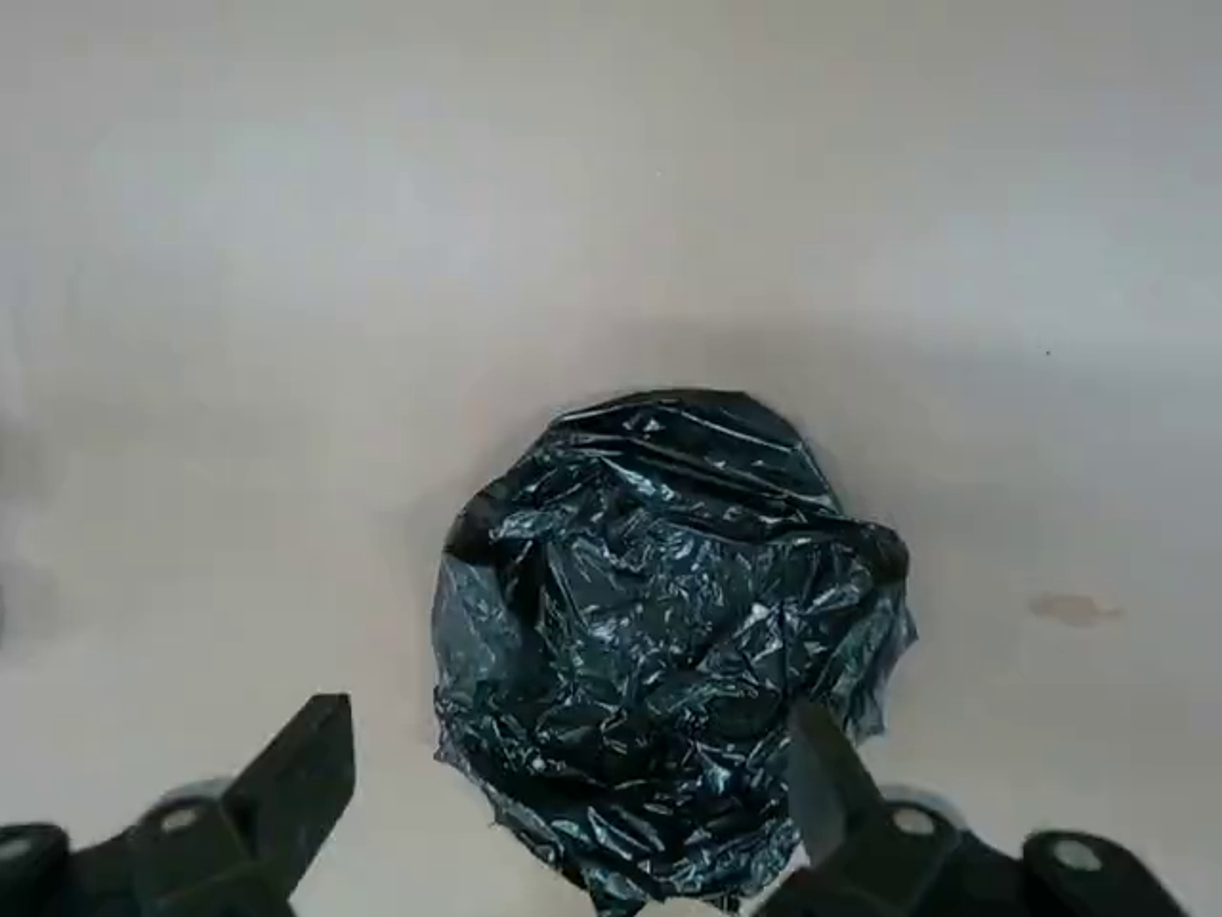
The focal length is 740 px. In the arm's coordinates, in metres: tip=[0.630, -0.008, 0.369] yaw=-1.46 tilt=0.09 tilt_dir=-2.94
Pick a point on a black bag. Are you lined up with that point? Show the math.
Black bag: at (663, 577)
Going straight down, the gripper lands at: (605, 437)
Gap right in the picture ≈ 0.039 m
Gap up in the picture ≈ -0.108 m
Picture right, in the arm's axes = (cos(yaw), sin(yaw)) = (cos(-1.46), sin(-1.46)) = (0.111, -0.994)
Picture up, in the arm's axes = (-sin(yaw), cos(yaw)) = (0.994, 0.111)
Move = gap right * picture right + gap up * picture up = 0.039 * (0.111, -0.994) + (-0.108) * (0.994, 0.111) = (-0.103, -0.051) m
Goal = tip + move = (0.630, -0.008) + (-0.103, -0.051) = (0.527, -0.059) m
Length of the move = sqrt((-0.103)^2 + (-0.051)^2) = 0.115 m
Lined up (within 0.02 m)? 0.115 >= 0.02, so no
